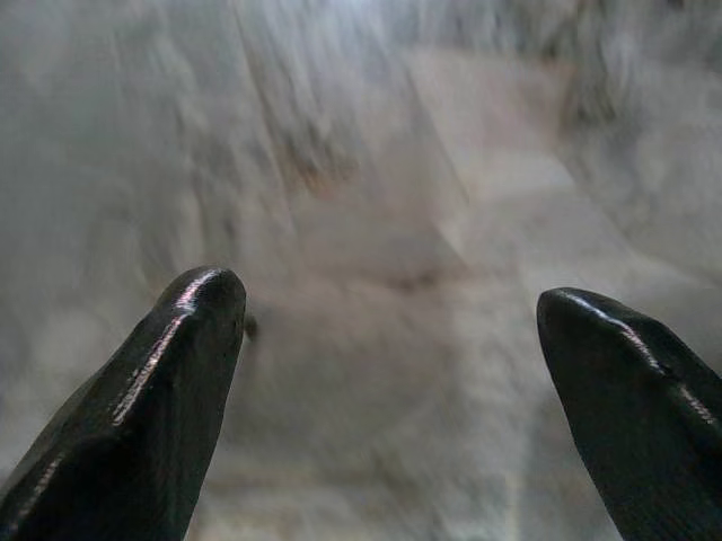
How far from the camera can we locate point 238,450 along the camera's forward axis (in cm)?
70.5

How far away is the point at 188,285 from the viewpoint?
0.275 feet

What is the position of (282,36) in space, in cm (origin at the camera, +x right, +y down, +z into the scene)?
(-17.9, -51.3, 98.8)

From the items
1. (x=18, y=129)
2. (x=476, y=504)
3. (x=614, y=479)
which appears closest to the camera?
(x=614, y=479)

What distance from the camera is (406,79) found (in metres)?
0.889

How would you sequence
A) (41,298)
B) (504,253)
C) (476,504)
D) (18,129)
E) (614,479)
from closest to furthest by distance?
1. (614,479)
2. (476,504)
3. (504,253)
4. (41,298)
5. (18,129)

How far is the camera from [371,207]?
31.90 inches

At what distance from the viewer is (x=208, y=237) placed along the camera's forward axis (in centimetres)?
84.6

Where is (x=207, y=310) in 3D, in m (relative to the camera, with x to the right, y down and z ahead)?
(-0.027, 0.007, 0.078)

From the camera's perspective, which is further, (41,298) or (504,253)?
(41,298)

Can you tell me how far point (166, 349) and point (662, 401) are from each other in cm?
7.1

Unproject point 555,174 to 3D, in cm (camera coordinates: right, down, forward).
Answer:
(33.1, -16.9, 78.8)

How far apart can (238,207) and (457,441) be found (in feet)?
1.823

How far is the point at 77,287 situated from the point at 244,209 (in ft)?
1.198

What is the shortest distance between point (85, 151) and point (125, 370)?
3.682 feet

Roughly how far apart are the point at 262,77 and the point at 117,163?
1.163ft

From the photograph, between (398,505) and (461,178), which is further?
(461,178)

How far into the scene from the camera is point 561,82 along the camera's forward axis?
841 millimetres

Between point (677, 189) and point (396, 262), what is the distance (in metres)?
0.486

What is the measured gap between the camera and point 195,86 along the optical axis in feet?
3.232

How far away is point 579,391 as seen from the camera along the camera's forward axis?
86 millimetres

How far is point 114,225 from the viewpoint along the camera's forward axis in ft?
2.959

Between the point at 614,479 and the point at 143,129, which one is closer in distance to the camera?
the point at 614,479
